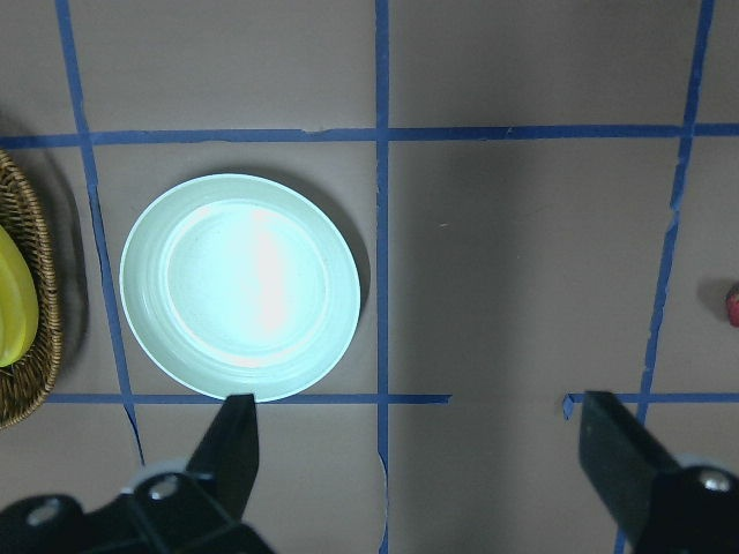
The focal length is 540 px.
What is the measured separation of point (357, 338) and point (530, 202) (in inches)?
7.32

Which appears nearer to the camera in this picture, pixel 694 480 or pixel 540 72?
pixel 694 480

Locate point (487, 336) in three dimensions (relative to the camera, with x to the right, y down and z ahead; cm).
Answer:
(9.5, 5.4, 47.3)

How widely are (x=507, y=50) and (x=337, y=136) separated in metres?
0.142

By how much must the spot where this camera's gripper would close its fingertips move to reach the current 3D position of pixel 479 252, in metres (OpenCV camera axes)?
(0.072, -0.058, 0.290)

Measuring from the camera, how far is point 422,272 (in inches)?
17.95

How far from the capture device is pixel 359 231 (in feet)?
1.461

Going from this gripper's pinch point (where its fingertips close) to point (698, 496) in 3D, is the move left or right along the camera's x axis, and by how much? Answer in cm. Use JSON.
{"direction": "right", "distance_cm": 4.6}

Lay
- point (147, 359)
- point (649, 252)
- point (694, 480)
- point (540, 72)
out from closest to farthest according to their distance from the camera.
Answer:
point (694, 480), point (540, 72), point (649, 252), point (147, 359)

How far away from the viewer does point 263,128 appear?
0.421m

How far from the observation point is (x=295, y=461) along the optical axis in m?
0.516

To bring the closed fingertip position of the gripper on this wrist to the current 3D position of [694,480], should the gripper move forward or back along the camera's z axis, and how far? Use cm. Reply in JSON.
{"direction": "back", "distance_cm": 5.8}

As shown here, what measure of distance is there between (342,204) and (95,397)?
0.962ft

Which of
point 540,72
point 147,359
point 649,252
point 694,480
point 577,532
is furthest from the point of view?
point 577,532

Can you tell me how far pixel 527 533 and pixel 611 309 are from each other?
247 millimetres

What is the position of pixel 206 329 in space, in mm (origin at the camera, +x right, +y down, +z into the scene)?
(-149, 47, 466)

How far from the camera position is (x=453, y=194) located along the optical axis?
1.427 ft

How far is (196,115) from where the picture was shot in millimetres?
419

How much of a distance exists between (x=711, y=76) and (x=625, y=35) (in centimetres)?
7.5

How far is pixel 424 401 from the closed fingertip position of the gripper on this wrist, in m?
0.345

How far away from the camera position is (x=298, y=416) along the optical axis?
0.500 m

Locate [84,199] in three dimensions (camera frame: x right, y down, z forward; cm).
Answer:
(-24.0, -6.2, 44.0)

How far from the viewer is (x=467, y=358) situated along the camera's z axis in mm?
480

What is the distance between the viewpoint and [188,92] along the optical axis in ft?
1.358

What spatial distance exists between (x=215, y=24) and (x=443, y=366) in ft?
1.089

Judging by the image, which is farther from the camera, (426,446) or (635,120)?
(426,446)
